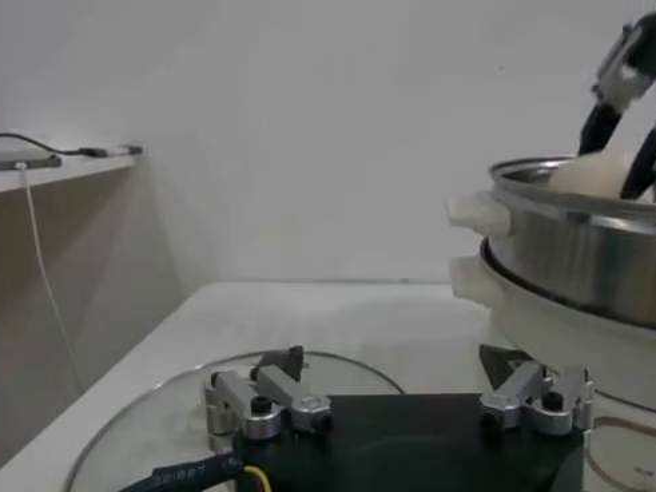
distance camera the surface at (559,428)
The camera is 141 mm from the surface at (559,428).
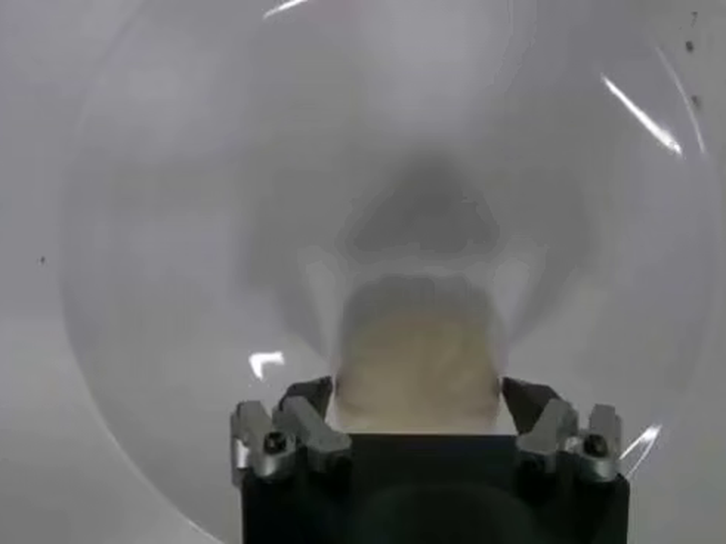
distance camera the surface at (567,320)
The camera is 244 mm from the surface at (567,320).
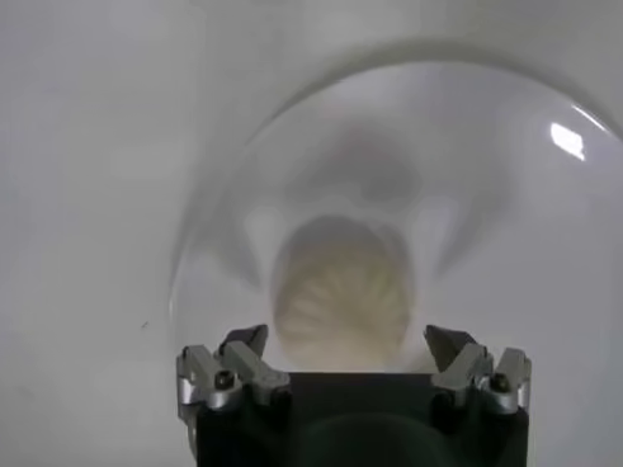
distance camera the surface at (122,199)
The camera is 252 mm from the surface at (122,199).
